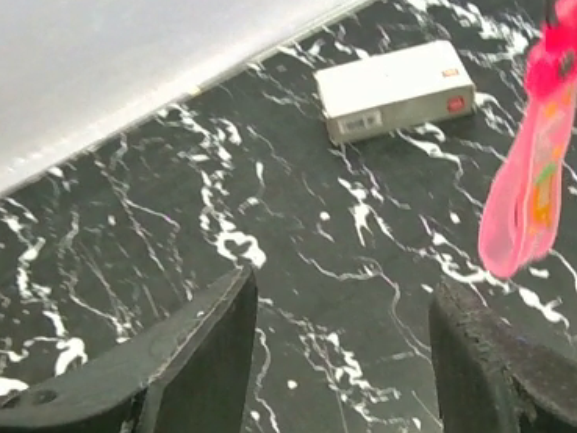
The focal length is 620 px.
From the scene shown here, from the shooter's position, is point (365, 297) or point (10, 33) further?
point (10, 33)

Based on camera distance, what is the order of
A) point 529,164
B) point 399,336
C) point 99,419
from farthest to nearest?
point 399,336 > point 529,164 > point 99,419

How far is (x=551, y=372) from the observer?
0.084 metres

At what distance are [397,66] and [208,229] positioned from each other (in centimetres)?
19.0

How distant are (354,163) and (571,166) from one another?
0.157 metres

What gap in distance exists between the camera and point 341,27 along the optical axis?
1.894ft

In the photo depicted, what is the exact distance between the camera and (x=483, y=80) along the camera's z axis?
49.2cm

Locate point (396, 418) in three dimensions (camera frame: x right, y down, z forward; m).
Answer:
(0.060, 0.111, 0.333)

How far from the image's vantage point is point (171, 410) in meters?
0.084

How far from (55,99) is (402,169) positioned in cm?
29.5

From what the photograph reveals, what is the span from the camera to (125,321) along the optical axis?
41.4cm

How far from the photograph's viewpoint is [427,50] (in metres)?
0.473

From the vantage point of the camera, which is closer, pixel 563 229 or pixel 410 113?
pixel 563 229

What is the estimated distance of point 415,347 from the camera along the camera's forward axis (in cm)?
35.7

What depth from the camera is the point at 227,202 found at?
0.464 m

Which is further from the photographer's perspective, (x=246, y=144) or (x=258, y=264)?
(x=246, y=144)

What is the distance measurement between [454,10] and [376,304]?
1.059 feet

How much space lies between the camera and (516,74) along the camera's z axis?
488mm

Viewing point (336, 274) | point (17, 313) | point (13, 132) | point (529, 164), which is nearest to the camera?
point (529, 164)

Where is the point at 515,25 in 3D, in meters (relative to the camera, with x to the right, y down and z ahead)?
(0.202, -0.170, 0.528)

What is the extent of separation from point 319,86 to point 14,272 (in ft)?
0.863

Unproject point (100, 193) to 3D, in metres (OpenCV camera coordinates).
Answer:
(-0.147, -0.019, 0.499)

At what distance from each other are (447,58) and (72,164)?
12.53 inches
